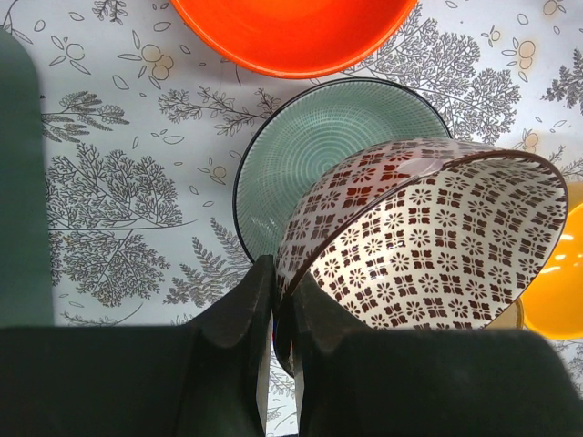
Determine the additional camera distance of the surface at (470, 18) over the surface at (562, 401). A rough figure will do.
about 17 cm

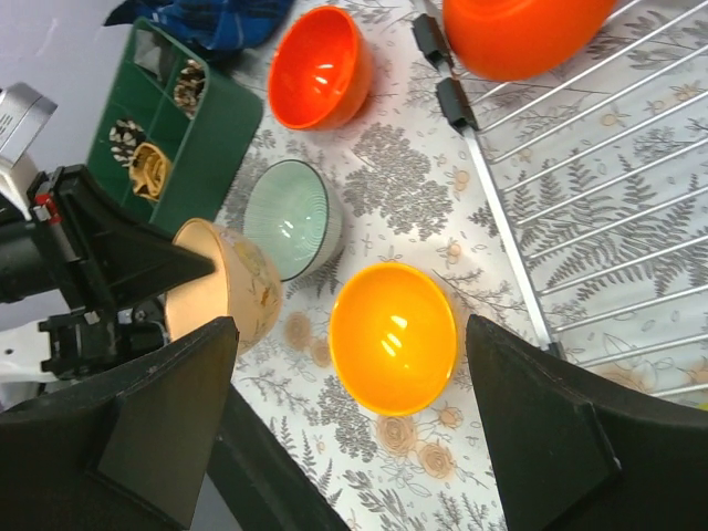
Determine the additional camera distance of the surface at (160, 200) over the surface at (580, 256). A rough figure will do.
about 19 cm

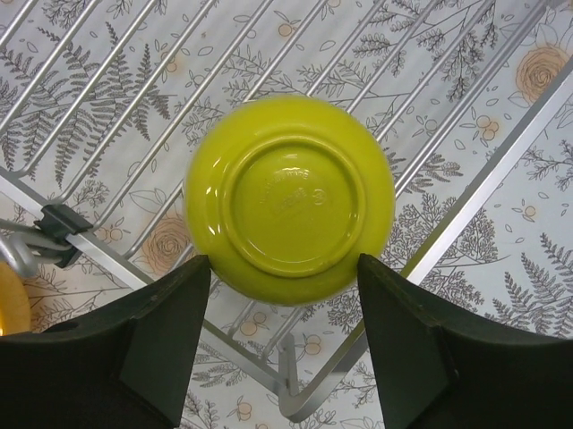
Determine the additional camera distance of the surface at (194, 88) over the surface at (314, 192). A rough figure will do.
about 9 cm

